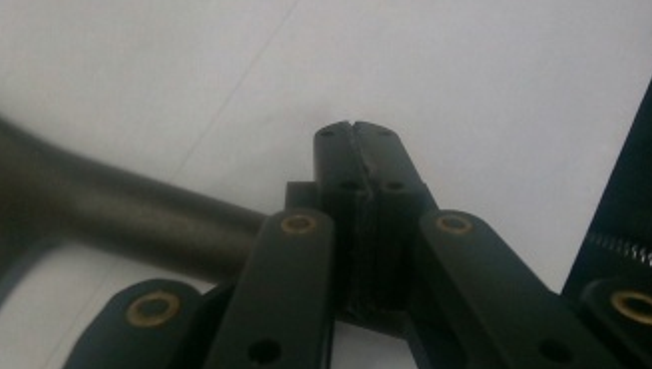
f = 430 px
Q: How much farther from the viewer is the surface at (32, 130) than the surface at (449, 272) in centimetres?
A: 4 cm
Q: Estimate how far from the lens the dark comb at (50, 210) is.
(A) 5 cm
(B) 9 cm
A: B
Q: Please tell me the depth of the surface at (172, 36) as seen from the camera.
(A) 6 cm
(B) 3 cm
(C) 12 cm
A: C
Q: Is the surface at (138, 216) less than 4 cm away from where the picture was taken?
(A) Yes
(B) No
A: B
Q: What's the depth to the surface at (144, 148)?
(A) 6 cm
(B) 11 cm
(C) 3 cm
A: B
